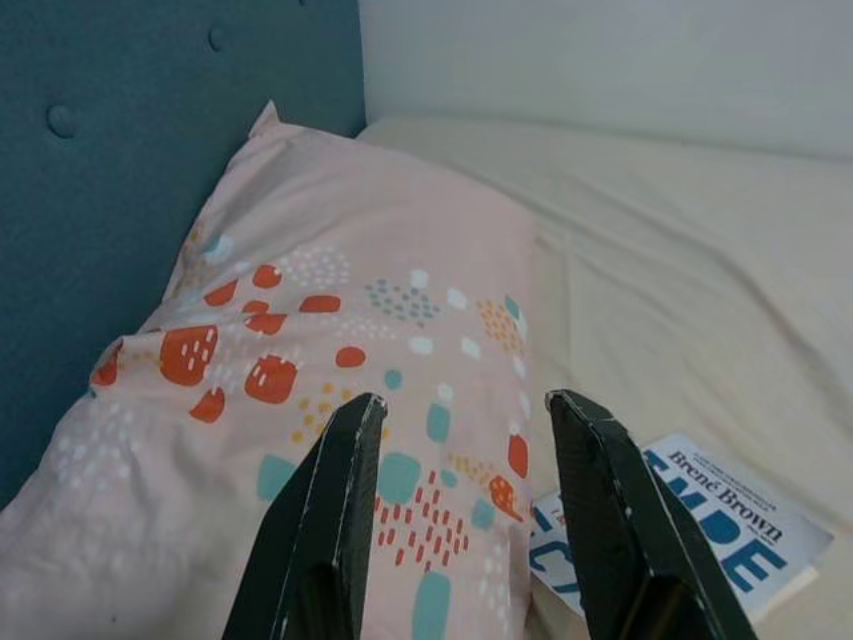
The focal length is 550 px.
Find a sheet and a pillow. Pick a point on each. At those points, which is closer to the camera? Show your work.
Sheet: pixel (695, 286), depth ≈ 68.5 cm
Pillow: pixel (344, 267), depth ≈ 46.6 cm
Compare the depths: 46.6 < 68.5
Answer: pillow
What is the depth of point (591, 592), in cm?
8.4
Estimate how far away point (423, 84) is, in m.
0.977
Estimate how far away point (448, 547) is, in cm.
32.7
